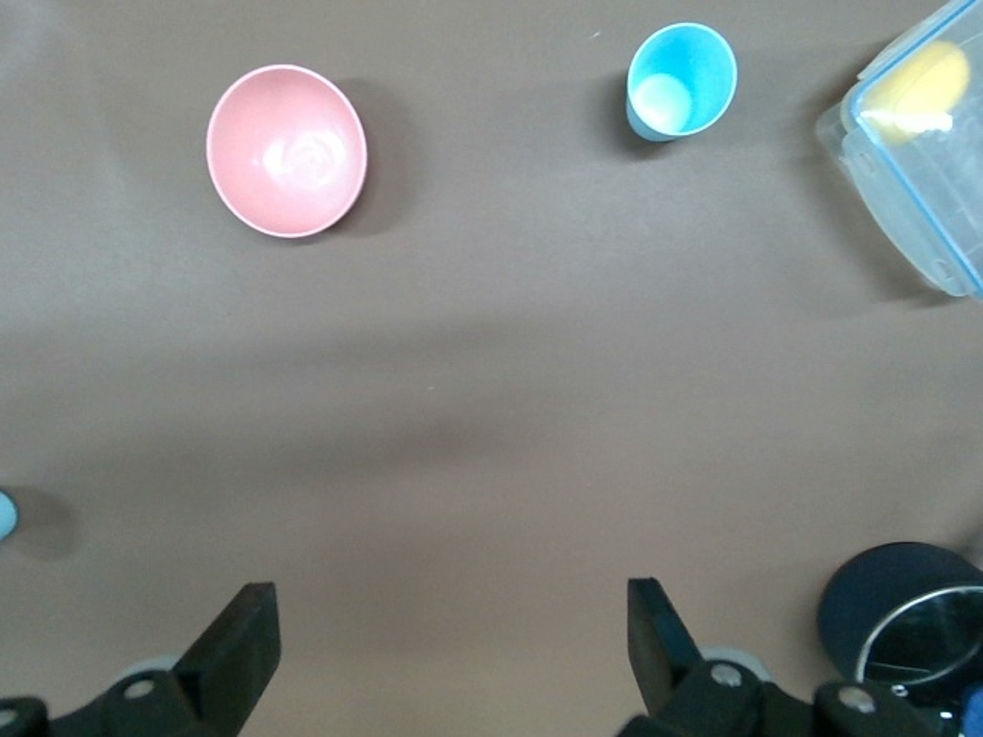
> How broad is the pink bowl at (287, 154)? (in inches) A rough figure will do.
Maybe 5 in.
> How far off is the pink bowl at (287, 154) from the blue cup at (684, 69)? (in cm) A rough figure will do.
Somewhere around 35 cm.
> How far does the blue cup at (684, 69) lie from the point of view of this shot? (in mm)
Looks like 484 mm.
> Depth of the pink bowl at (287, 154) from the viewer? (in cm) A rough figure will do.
Its depth is about 52 cm.
